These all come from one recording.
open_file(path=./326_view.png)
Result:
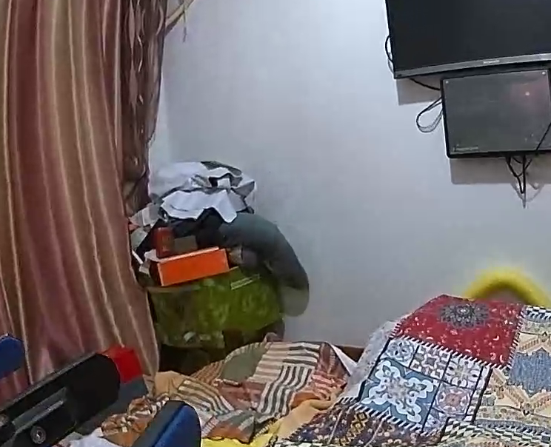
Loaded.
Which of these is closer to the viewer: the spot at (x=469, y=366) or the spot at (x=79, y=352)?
spot at (x=469, y=366)
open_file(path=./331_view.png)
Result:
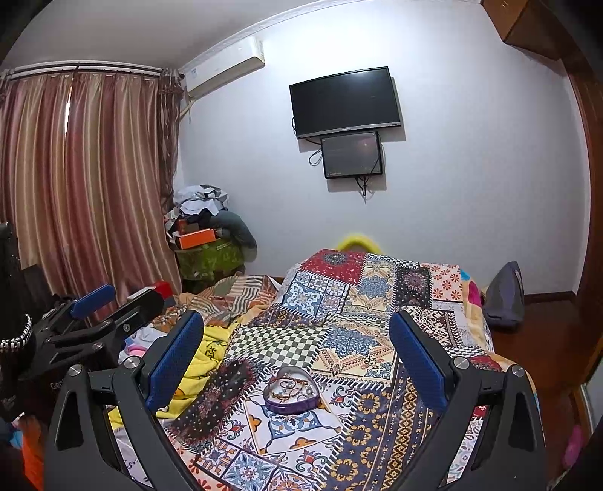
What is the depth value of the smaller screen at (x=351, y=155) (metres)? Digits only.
1.40
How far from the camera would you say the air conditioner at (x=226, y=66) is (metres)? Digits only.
1.51
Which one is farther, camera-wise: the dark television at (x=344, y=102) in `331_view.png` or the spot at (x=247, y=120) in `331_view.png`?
spot at (x=247, y=120) in `331_view.png`
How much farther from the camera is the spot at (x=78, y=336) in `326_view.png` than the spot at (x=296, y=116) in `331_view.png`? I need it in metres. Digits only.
0.39
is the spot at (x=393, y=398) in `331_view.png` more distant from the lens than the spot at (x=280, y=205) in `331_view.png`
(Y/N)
N
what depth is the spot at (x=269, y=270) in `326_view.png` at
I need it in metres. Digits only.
2.00
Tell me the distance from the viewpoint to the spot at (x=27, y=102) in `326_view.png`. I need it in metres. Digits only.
1.79
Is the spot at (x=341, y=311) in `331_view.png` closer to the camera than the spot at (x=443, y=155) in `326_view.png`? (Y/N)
Y
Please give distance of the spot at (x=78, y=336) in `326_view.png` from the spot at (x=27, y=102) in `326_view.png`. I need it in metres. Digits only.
1.05
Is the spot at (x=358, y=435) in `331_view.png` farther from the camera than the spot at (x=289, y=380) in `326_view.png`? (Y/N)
N
